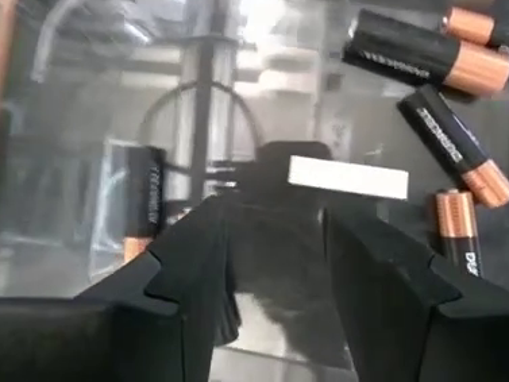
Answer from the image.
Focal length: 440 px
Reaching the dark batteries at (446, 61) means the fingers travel 2.2 in right, 1.3 in up and 1.5 in forward.
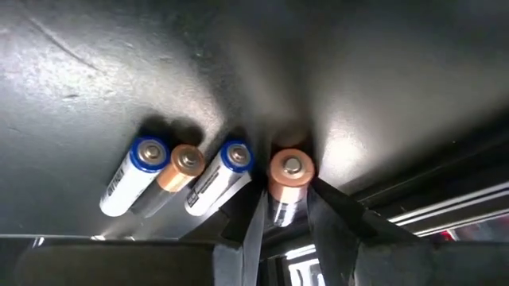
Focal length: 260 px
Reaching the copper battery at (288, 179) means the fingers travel 0.0 in right, 0.6 in up and 0.7 in back.
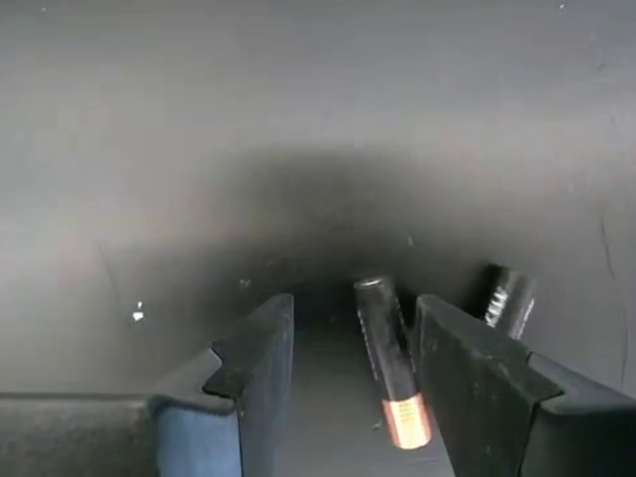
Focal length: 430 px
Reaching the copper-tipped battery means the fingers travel 0.3 in right, 0.3 in down and 0.3 in back.
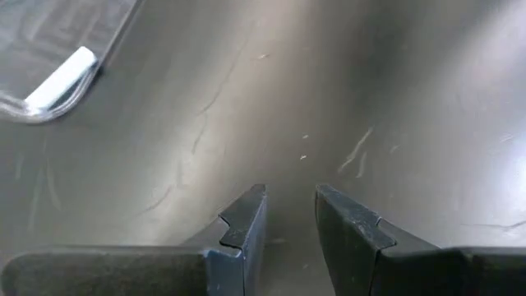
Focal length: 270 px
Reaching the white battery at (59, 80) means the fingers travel 5.1 in left, 1.6 in up and 2.4 in forward.
